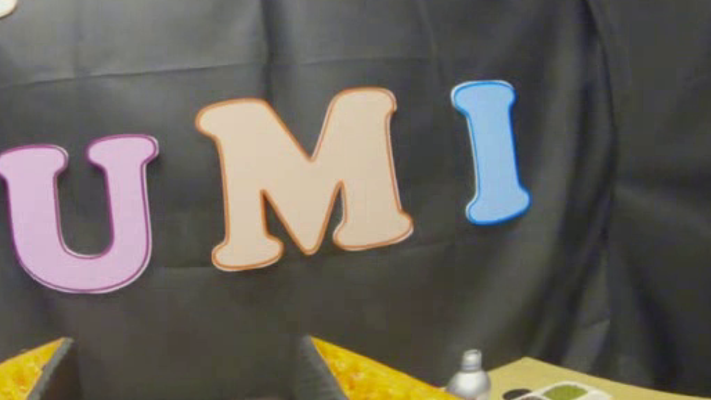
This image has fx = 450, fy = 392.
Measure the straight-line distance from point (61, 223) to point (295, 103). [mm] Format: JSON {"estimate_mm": 505}
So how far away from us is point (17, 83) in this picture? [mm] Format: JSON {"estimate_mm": 667}
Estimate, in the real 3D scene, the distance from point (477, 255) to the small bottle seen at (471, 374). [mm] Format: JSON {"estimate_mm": 347}
